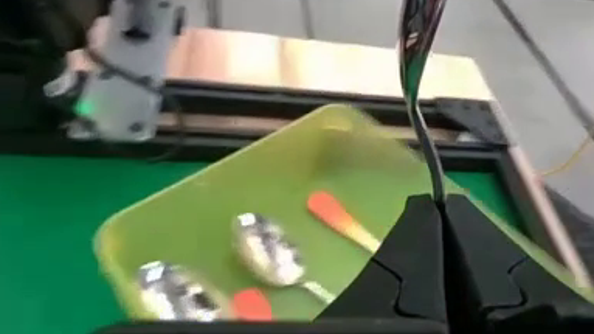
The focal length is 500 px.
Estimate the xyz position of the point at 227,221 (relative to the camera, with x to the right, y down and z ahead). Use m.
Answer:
(-0.042, 0.033, 0.328)

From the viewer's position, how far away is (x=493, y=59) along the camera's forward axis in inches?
85.48

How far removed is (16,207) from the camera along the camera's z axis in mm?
345

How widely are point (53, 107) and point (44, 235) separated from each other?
84 mm

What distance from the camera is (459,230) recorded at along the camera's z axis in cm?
8.3

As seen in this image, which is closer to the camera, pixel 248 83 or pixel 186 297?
pixel 186 297

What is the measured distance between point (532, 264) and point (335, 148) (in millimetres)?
306

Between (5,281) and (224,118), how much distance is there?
17.8cm

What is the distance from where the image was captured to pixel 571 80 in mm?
2171

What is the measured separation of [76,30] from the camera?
315 millimetres

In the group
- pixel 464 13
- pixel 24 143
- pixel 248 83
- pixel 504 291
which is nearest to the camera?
pixel 504 291

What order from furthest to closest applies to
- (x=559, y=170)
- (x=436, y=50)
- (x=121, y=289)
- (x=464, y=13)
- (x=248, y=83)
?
(x=464, y=13), (x=436, y=50), (x=559, y=170), (x=248, y=83), (x=121, y=289)

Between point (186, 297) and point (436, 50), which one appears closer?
point (186, 297)

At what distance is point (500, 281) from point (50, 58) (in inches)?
12.75

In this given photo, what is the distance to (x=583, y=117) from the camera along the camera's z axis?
6.497ft

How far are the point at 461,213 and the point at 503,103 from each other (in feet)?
6.732

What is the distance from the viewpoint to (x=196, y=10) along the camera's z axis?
2040 millimetres

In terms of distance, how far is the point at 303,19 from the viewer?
213.7cm

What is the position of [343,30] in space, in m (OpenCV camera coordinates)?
(0.203, -0.587, 2.132)

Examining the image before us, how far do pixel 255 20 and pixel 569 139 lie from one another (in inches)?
53.48

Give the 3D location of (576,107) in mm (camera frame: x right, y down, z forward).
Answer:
(1208, -252, 2014)

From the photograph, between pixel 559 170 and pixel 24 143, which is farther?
pixel 559 170

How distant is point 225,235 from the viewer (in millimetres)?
330
